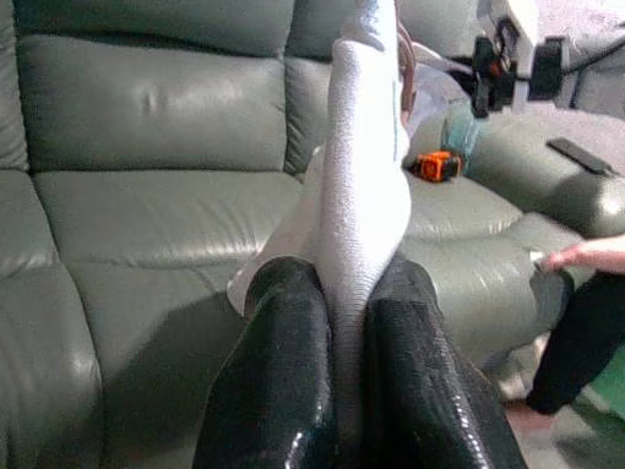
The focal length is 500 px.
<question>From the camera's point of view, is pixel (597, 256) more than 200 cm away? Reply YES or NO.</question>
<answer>NO</answer>
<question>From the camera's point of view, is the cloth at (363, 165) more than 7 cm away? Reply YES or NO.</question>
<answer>YES</answer>
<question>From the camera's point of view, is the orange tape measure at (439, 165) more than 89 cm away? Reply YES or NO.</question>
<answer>YES</answer>
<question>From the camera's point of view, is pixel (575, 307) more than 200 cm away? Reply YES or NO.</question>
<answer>NO</answer>
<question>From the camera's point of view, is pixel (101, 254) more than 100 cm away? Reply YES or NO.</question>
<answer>NO</answer>
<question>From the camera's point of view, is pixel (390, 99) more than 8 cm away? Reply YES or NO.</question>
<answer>YES</answer>
